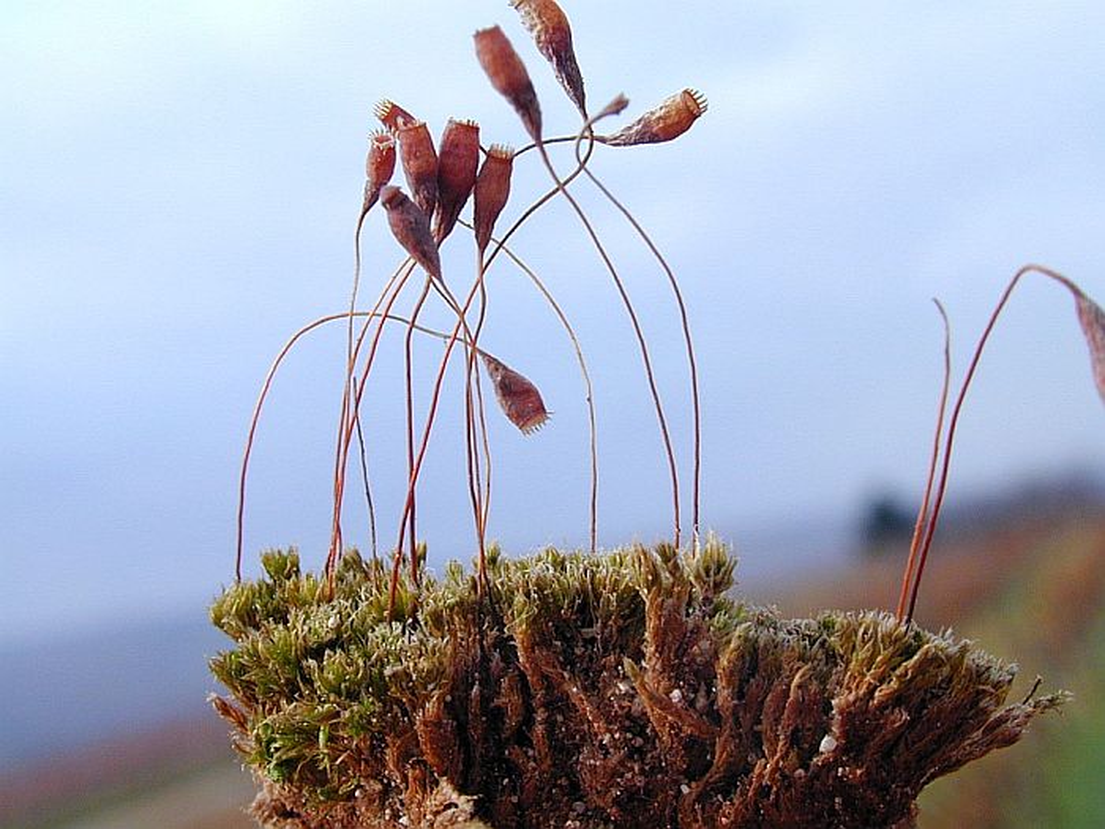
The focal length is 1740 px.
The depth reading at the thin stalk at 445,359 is 1.5 in.
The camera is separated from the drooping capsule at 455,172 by 1.5 in.
